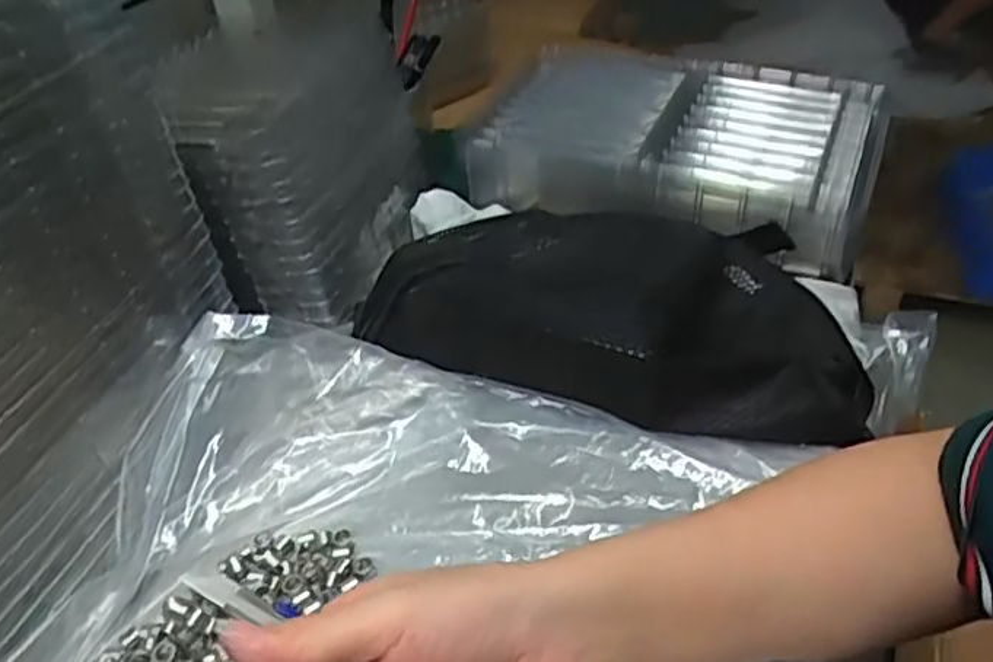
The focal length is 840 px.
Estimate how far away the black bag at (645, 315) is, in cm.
50.6
